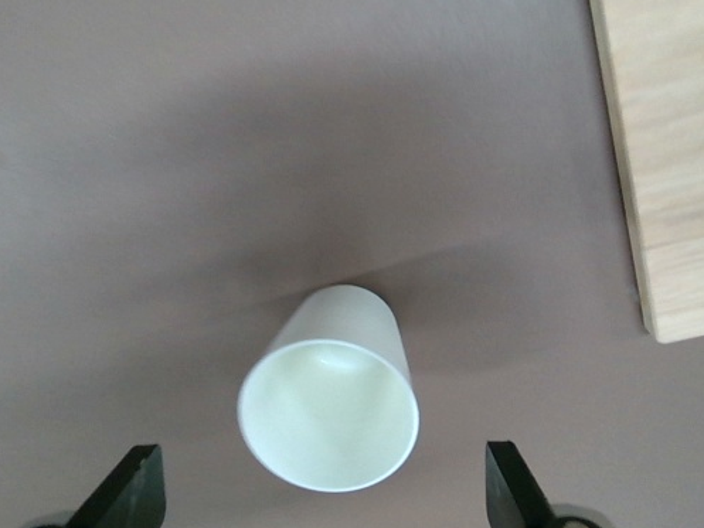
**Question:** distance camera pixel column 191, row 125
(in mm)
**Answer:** The scene depth at pixel column 191, row 125 is 274 mm.

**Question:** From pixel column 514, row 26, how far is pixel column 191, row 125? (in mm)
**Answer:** Straight-line distance, pixel column 514, row 26 to pixel column 191, row 125: 162 mm.

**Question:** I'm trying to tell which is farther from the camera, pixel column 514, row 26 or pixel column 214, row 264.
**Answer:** Checking pixel column 514, row 26 against pixel column 214, row 264, the farther from the camera turns out to be pixel column 214, row 264.

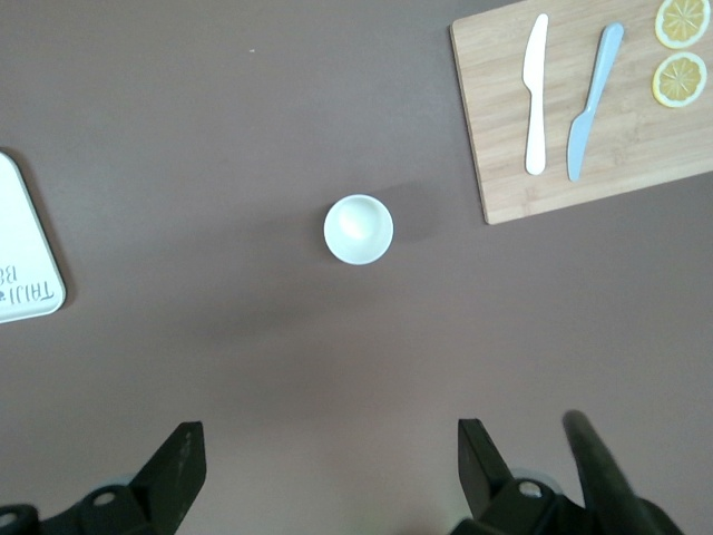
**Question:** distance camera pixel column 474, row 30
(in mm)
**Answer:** The scene depth at pixel column 474, row 30 is 482 mm.

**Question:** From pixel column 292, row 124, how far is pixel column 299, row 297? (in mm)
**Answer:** Straight-line distance, pixel column 292, row 124 to pixel column 299, row 297: 222 mm.

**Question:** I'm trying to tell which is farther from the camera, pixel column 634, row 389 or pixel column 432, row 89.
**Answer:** Checking pixel column 634, row 389 against pixel column 432, row 89, the farther from the camera turns out to be pixel column 634, row 389.

